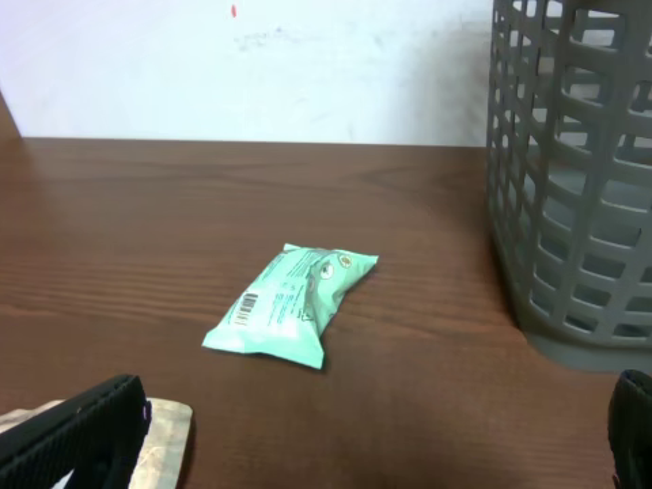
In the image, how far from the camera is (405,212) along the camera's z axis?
46.5cm

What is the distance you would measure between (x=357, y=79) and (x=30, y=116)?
483 mm

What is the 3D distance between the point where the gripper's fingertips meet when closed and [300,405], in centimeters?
20.1

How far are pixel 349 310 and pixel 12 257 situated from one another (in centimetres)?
32.7

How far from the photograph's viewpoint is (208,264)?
0.409 meters

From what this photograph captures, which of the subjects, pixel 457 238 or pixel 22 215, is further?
pixel 22 215

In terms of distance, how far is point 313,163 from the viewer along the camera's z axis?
1.875 ft

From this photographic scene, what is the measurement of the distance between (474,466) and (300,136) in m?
0.485

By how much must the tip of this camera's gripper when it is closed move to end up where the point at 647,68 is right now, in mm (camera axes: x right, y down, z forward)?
(117, -101, 63)

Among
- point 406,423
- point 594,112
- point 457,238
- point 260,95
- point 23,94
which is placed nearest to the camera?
point 594,112

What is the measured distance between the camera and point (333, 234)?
438mm

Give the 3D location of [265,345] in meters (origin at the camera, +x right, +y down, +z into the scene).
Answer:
(-0.040, 0.067, 0.296)

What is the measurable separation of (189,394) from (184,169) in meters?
0.350

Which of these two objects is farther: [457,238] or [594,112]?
[457,238]

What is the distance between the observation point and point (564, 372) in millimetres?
287

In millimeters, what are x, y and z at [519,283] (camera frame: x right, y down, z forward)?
(135, 27, 298)

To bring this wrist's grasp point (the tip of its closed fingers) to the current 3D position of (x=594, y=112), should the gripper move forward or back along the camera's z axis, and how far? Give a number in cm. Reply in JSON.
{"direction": "forward", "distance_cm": 8.7}

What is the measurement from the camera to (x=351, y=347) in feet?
1.045

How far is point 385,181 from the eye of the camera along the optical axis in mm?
522

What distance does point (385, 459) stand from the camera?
249mm

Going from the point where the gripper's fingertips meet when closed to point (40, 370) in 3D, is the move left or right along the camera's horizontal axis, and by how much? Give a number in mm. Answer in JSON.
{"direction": "left", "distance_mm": 205}

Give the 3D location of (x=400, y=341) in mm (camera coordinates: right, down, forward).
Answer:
(55, 71, 320)

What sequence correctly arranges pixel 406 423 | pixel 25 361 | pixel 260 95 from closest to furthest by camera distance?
1. pixel 406 423
2. pixel 25 361
3. pixel 260 95

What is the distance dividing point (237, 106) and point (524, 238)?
1.495 feet

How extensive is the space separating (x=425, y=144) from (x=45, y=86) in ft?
1.759

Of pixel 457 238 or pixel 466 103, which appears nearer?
pixel 457 238

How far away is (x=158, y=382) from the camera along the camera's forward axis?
30.4 cm
